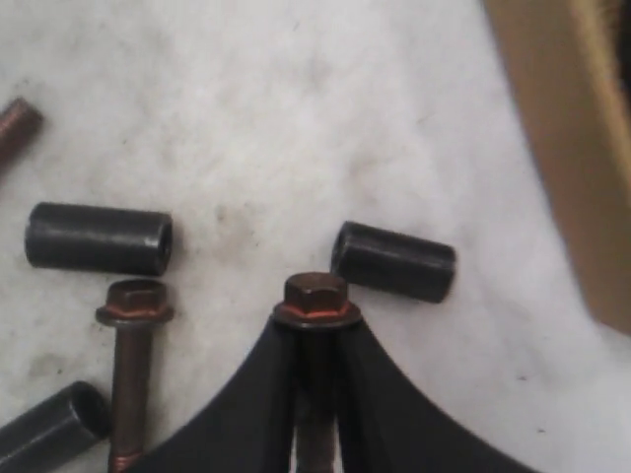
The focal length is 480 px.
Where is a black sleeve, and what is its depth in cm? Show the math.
Location: (393, 261)
Endpoints: (386, 292), (400, 234)
Apparent size = sqrt((400 - 386)^2 + (292 - 234)^2) = 60 px
True size ≈ 1.7 cm
Depth = focal length * true size / apparent size = 480 * 1.7 / 60 = 13.6 cm
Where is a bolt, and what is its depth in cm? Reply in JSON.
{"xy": [317, 298], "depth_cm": 10.7}
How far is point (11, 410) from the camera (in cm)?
14.0
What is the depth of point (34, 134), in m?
0.136
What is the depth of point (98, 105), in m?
0.138
